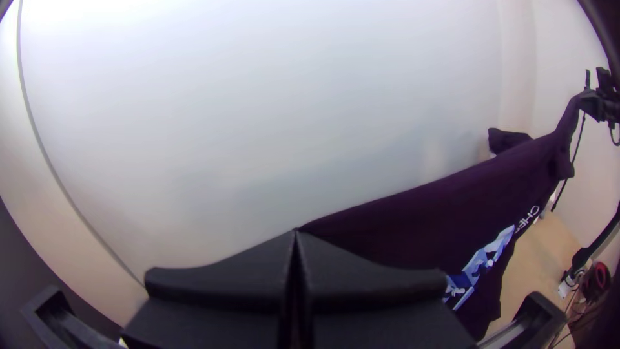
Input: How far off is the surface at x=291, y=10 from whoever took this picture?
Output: Approximately 40.2 centimeters.
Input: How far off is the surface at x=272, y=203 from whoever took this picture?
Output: Approximately 63.6 centimeters.
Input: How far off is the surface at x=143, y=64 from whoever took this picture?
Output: Approximately 37.5 centimeters.
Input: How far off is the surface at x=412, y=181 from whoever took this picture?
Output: Approximately 75.1 centimeters.
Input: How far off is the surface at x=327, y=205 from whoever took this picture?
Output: Approximately 69.4 centimeters.
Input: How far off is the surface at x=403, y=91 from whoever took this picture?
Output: Approximately 56.2 centimeters.
